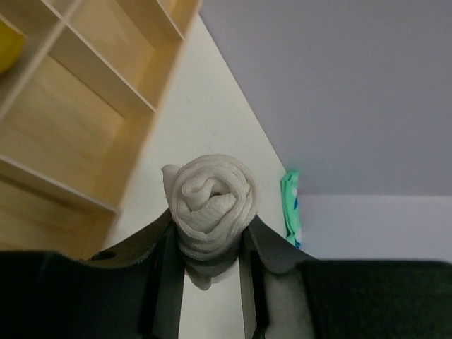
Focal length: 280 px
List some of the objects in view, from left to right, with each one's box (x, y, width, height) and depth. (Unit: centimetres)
wooden compartment box: [0, 0, 200, 258]; 26.2 cm
green packet: [280, 172, 22, 77]; 80.6 cm

